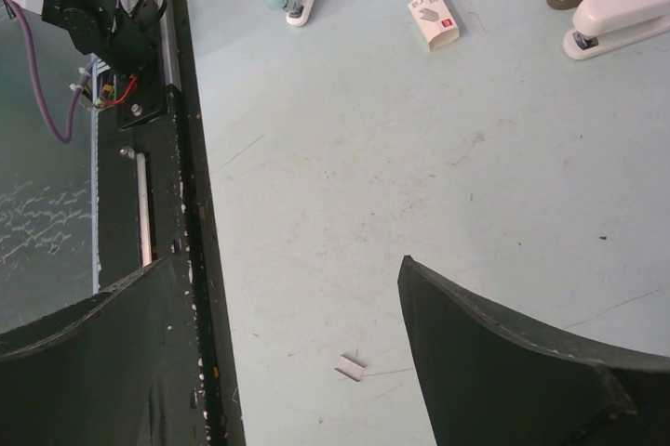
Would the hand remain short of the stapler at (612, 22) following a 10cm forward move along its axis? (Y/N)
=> Y.
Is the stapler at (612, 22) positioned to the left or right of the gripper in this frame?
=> Right.
